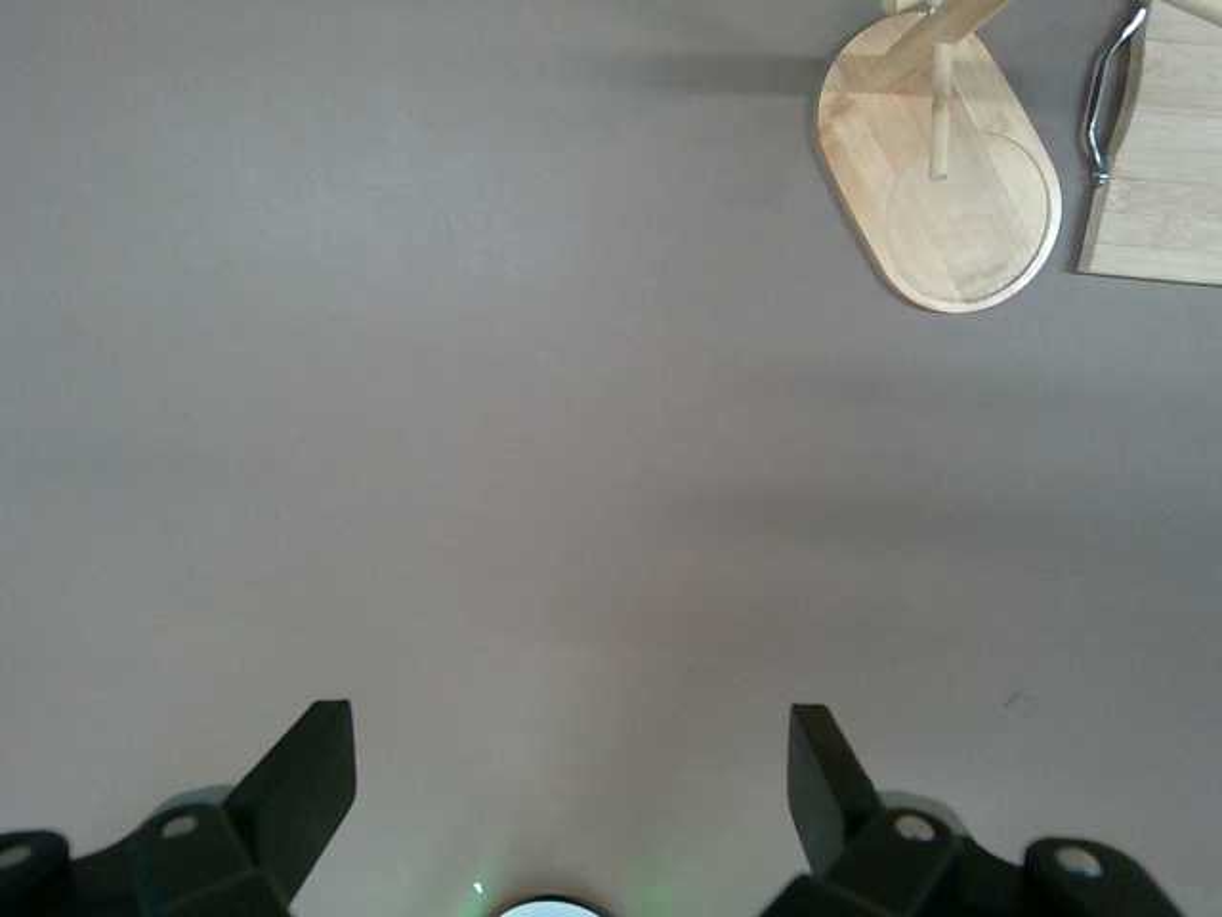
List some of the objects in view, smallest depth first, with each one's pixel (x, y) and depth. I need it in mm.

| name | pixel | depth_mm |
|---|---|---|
| wooden board with handle | [1158, 214] | 529 |
| wooden board with handle | [970, 239] | 543 |

